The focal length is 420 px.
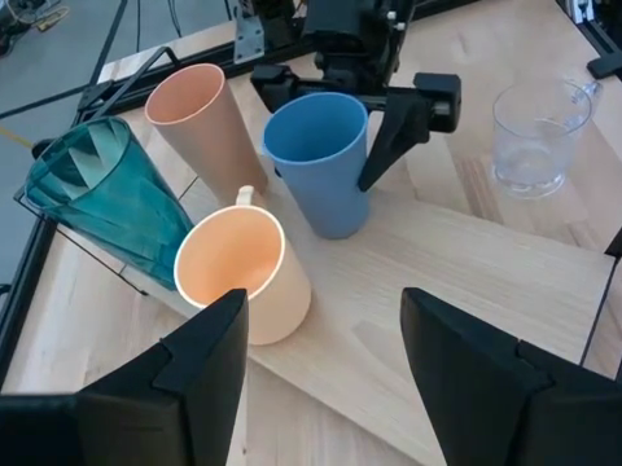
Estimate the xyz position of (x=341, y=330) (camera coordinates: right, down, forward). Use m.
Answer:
(0.024, 0.077, 0.332)

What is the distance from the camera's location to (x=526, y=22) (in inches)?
21.66

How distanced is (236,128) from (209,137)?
0.030 metres

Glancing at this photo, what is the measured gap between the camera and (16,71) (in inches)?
120.39

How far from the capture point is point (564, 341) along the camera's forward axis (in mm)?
288

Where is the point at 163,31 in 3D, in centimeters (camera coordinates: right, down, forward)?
(-99.2, -135.7, 277.1)

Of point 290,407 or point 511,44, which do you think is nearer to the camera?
point 290,407

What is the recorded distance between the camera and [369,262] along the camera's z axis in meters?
0.361

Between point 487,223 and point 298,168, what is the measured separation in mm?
170

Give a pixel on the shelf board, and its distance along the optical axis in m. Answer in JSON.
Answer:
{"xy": [493, 260], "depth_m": 0.334}

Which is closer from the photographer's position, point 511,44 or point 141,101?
point 511,44

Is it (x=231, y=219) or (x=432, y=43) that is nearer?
(x=231, y=219)

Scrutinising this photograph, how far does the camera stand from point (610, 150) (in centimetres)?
41.2

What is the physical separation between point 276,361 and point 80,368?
24.7 cm

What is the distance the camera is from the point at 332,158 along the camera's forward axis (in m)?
0.289

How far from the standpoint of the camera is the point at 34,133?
2.468 meters

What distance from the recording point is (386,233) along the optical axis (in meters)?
0.373

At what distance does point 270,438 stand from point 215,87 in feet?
1.005
